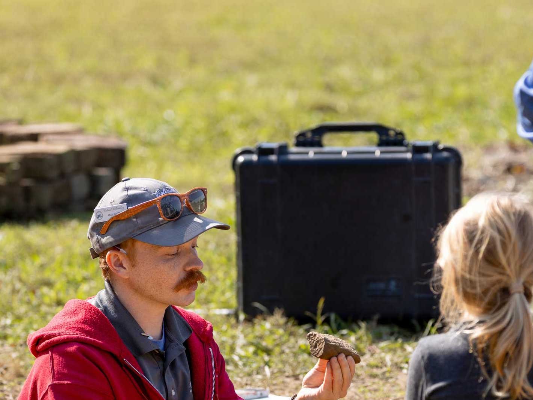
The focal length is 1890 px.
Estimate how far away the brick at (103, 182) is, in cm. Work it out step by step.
Edges: (99, 167), (99, 199)
True size ≈ 30.9 cm
Size in the image = 199 - 167 = 32 px
Depth = focal length * true size / size in the image = 1890 * 30.9 / 32 = 1825.0 cm
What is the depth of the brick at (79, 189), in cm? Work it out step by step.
Edges: (79, 173), (79, 202)
True size ≈ 27.3 cm
Size in the image = 202 - 173 = 29 px
Depth = focal length * true size / size in the image = 1890 * 27.3 / 29 = 1779.2 cm
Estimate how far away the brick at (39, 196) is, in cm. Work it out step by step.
Edges: (33, 179), (33, 213)
True size ≈ 30.8 cm
Size in the image = 213 - 179 = 34 px
Depth = focal length * true size / size in the image = 1890 * 30.8 / 34 = 1712.1 cm
